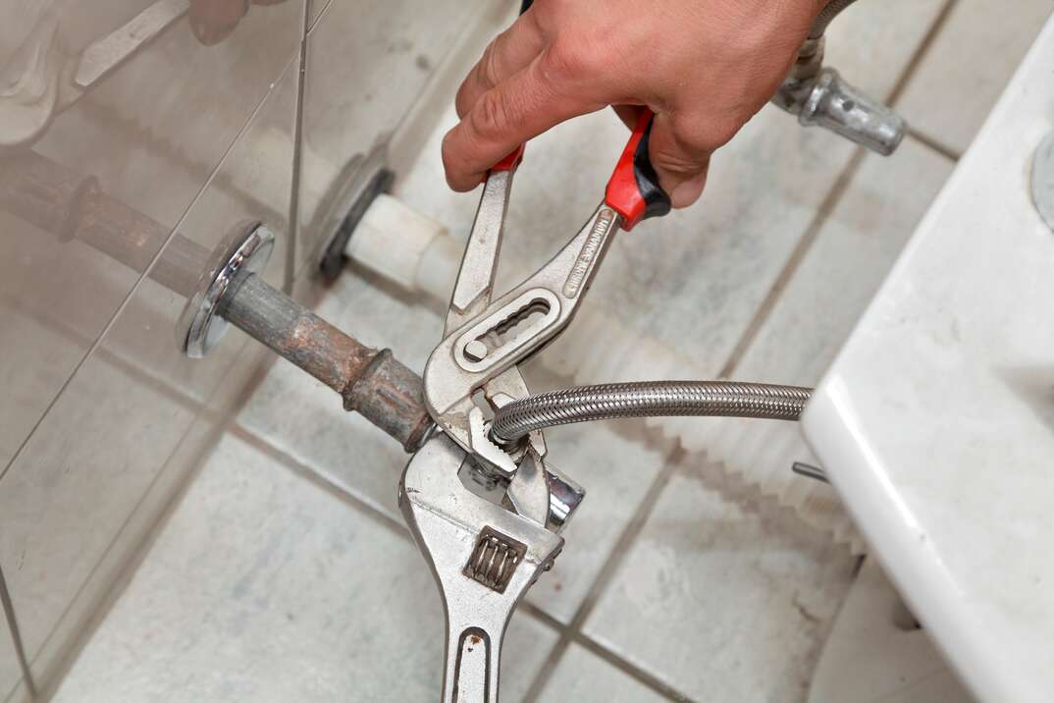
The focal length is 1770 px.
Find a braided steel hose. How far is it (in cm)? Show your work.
Position in the image: (649, 403)
Edge pixels: (497, 412), (810, 393)
Size in the image = √((810 - 497)² + (412 - 393)²) = 314 px
True size ≈ 14.5 cm
Depth = focal length · true size / size in the image = 1770 · 14.5 / 314 = 81.7 cm
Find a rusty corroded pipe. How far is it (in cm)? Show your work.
Position in the image: (334, 360)
Edge pixels: (233, 291), (431, 428)
Size in the image = √((431 - 233)² + (428 - 291)²) = 241 px
True size ≈ 12.4 cm
Depth = focal length · true size / size in the image = 1770 · 12.4 / 241 = 91.1 cm
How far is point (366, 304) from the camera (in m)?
1.201
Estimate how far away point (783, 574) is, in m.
1.172
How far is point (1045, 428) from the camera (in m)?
0.723
